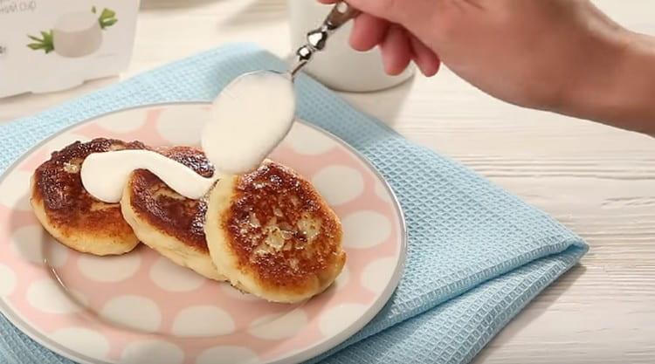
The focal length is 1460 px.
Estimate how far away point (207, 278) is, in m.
0.69
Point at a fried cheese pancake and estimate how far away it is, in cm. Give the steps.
Pixel: (274, 234)
Opposite edges: (217, 183), (328, 285)
Size in pixels = √((328 − 217)² + (285 − 183)²) = 151 px
Physical size ≈ 7.0 cm
Distance from the camera = focal length × physical size / size in pixels = 1460 × 7.0 / 151 = 67.7 cm
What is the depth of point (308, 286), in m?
0.67
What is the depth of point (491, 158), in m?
0.81
